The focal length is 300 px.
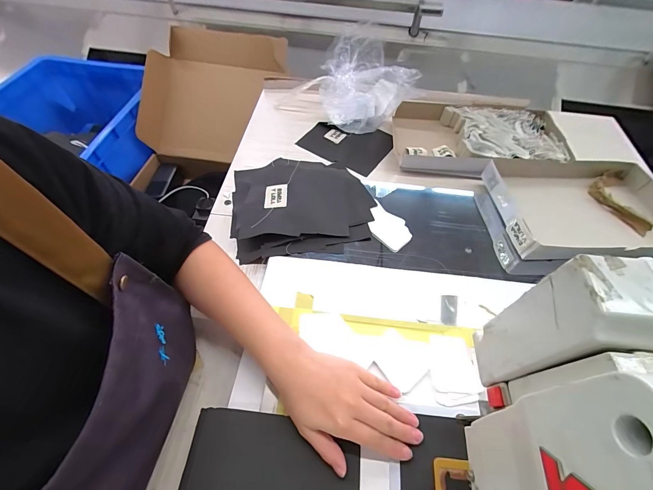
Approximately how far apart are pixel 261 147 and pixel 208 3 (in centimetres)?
63.6

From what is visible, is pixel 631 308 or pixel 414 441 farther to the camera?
pixel 414 441

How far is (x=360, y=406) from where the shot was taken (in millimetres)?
300

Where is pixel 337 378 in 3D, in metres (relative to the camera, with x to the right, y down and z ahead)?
(0.011, 0.136, 0.307)

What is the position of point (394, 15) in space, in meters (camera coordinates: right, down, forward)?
(0.221, -0.746, 0.979)

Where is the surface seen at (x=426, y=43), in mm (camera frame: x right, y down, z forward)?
(327, -660, 986)

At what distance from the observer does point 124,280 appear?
232 mm

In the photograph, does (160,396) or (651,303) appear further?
(160,396)

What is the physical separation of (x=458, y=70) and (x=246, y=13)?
689 millimetres

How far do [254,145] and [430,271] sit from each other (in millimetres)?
398

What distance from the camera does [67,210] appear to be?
0.193m

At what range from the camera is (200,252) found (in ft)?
1.152

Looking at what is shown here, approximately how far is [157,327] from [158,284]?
39 mm

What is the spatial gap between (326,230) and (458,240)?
0.674 ft

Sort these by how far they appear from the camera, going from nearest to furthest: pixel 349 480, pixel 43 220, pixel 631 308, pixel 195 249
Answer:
pixel 631 308 < pixel 43 220 < pixel 349 480 < pixel 195 249

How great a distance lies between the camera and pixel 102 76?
0.828 metres

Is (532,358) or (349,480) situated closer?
(532,358)

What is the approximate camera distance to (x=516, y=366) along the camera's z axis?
19.5 centimetres

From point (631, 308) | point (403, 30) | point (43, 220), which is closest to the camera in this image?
point (631, 308)

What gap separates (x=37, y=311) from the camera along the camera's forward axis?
18.0 centimetres

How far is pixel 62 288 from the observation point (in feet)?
0.641

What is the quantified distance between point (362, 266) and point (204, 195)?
529 mm

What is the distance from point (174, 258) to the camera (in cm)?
31.1
